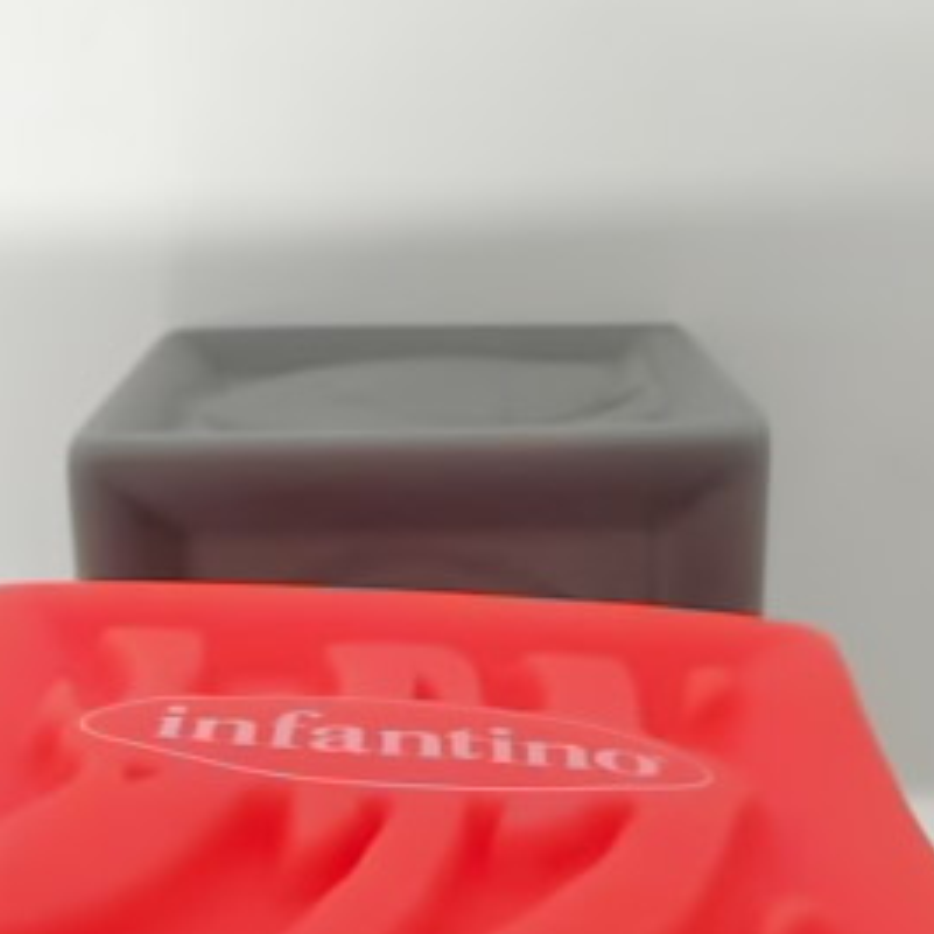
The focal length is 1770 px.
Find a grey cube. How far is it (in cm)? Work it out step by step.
Pixel: (585, 463)
Opposite edges: (79, 435), (764, 471)
Span in the image = √((764 - 79)² + (471 - 435)²) = 686 px
Real span ≈ 5.3 cm
Distance from the camera = focal length · real span / span in the image = 1770 · 5.3 / 686 = 13.7 cm
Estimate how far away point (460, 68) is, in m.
0.176
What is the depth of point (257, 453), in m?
0.135
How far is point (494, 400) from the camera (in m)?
0.157
